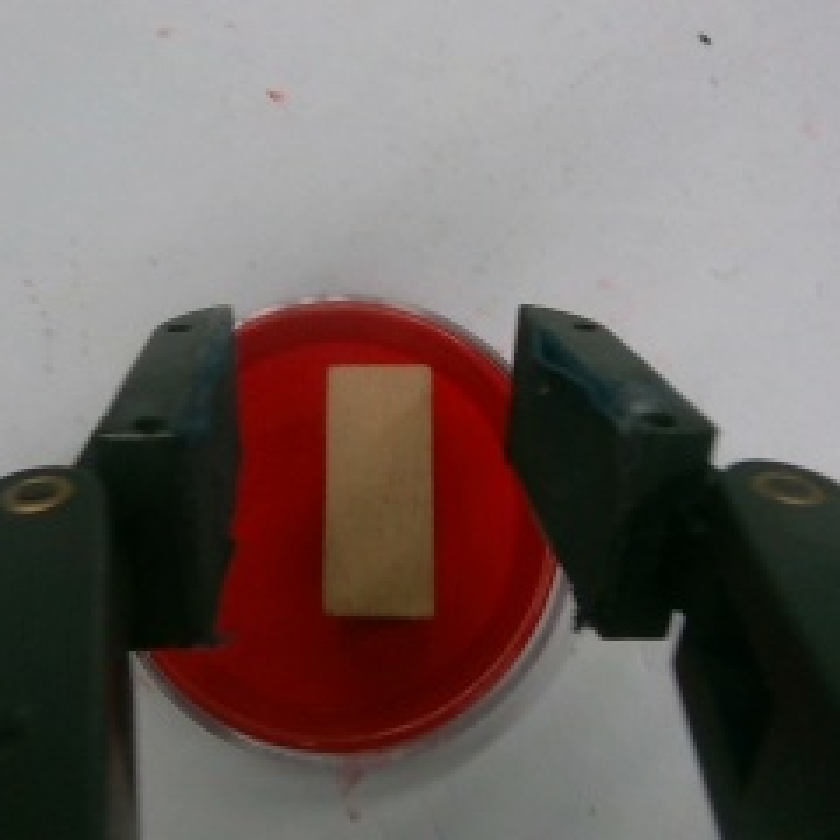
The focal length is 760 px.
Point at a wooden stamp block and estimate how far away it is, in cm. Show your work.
Position in the image: (383, 491)
Edges: (327, 491), (432, 491)
Size in pixels = 432 - 327 = 105 px
True size: about 1.6 cm
Distance from the camera = focal length * true size / size in pixels = 760 * 1.6 / 105 = 11.6 cm
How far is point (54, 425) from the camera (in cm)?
15.0
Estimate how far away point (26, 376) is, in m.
0.15
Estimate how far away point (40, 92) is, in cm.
17.0
